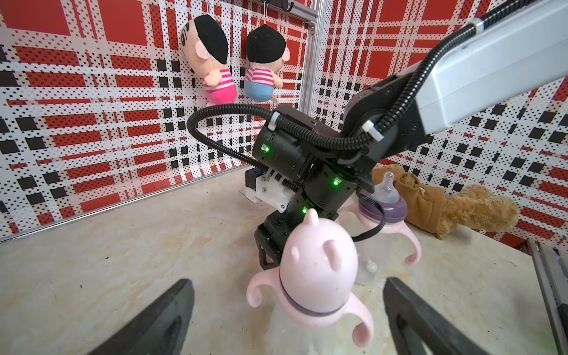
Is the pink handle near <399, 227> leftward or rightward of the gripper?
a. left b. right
b. right

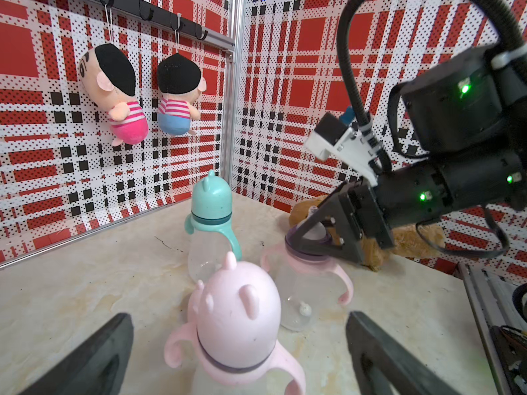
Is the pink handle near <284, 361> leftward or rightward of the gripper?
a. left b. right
b. right

